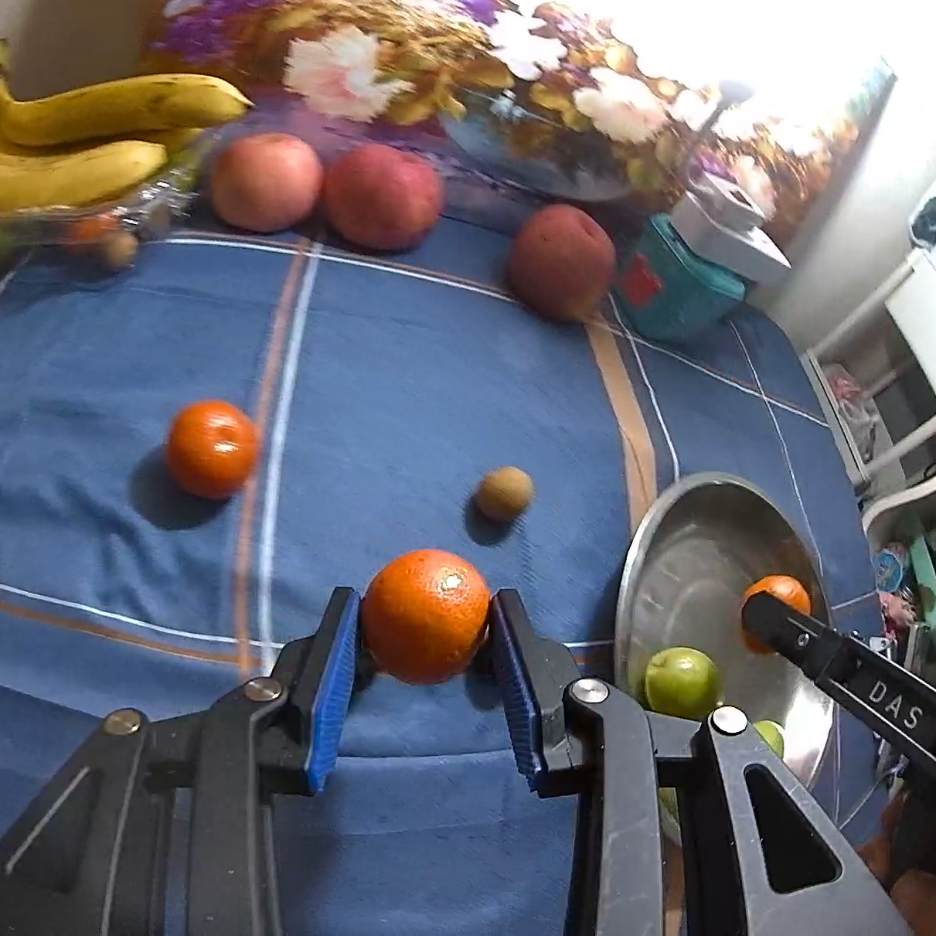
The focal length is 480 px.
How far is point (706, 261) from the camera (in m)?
0.277
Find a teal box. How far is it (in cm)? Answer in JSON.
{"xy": [682, 287], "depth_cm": 29.5}
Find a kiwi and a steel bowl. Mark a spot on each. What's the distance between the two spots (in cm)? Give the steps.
Kiwi: pixel (505, 492), depth ≈ 20.8 cm
Steel bowl: pixel (682, 542), depth ≈ 25.4 cm
Offset in the image plane ≈ 12.6 cm
Depth offset = 25.4 − 20.8 = 4.6 cm
Straight-line distance = √(offset in the image plane² + depth offset²) = √(12.6² + 4.6²) = 13.4 cm
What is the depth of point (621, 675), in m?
0.173
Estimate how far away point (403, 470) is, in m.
0.220
